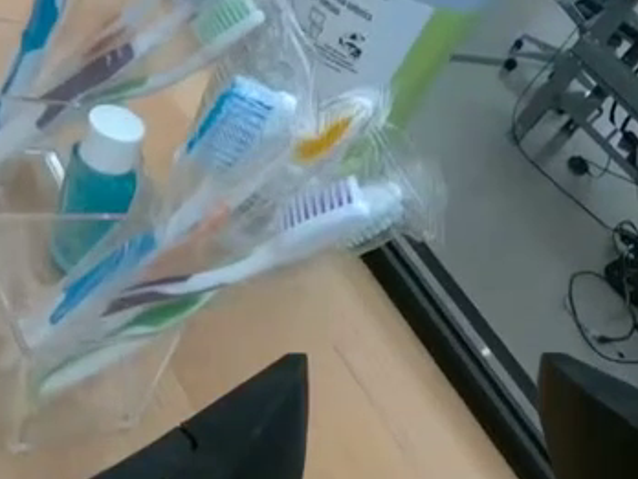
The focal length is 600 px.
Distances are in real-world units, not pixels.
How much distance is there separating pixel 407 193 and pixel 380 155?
17mm

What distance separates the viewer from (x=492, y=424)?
13.85 inches

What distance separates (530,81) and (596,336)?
1.719 metres

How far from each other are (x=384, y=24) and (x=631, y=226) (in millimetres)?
2653

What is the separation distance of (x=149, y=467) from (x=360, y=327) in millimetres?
312

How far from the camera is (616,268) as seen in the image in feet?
7.472

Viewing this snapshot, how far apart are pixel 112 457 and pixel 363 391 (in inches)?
5.50

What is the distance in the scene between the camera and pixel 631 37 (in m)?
2.659

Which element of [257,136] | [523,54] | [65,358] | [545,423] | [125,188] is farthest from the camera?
[523,54]

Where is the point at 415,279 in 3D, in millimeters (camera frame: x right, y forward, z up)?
(65, 394, -27)

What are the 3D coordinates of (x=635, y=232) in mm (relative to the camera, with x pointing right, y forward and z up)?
(1379, 2478, 33)

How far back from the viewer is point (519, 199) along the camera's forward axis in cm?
235.0

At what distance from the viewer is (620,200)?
8.920 feet

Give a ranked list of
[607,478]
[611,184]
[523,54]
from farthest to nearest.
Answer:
[523,54]
[611,184]
[607,478]

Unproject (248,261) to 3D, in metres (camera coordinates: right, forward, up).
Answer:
(-0.023, 0.196, -0.007)

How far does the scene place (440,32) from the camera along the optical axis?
10.43 inches

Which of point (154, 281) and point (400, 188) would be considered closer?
point (400, 188)

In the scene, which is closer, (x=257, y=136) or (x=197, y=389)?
(x=257, y=136)

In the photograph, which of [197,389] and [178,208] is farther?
[197,389]

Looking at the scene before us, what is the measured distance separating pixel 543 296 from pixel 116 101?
191.2 centimetres

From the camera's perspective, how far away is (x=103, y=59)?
25.9 centimetres

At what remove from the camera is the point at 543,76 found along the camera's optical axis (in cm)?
280.6

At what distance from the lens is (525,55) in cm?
328.5
